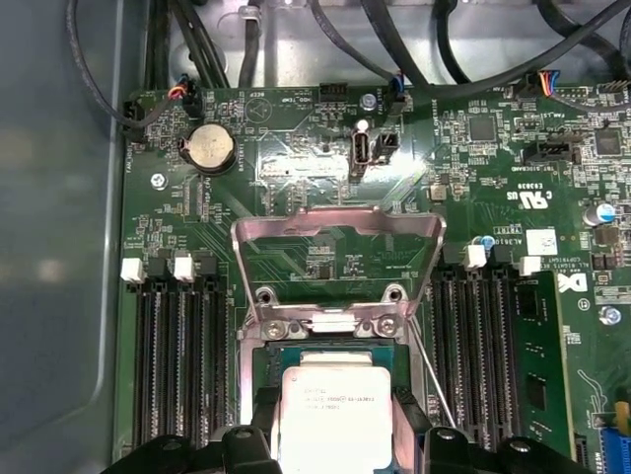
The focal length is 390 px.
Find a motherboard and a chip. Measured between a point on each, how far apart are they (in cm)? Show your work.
Motherboard: at (525, 316), depth ≈ 15.4 cm
Chip: at (480, 125), depth ≈ 17.8 cm
Difference in the image plane ≈ 8.3 cm
Depth difference = 17.8 − 15.4 = 2.4 cm
Total distance = √(difference in the image plane² + depth difference²) = √(8.3² + 2.4²) = 8.6 cm
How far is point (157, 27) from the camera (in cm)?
20.0
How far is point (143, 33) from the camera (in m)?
0.198
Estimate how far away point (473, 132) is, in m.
0.178
